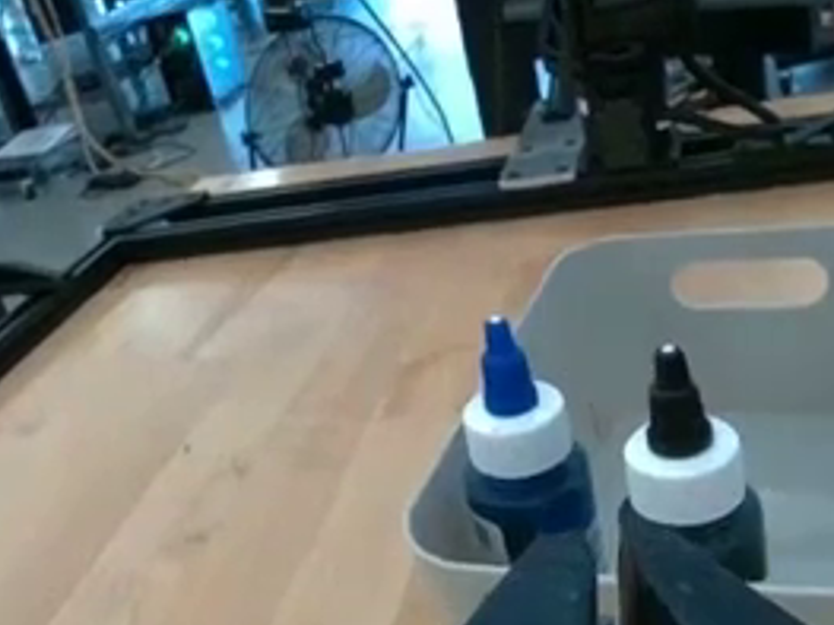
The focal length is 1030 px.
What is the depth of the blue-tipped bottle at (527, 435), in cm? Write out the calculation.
Actual size ~ 2.8 cm
Opposite edges: (467, 443), (571, 431)
Size in pixels = sqrt((571 - 467)**2 + (443 - 431)**2) = 105 px
Distance from the camera = focal length * actual size / size in pixels = 1030 * 2.8 / 105 = 27.5 cm
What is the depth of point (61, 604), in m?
0.41
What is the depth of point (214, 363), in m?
0.57
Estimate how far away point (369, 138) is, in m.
3.53
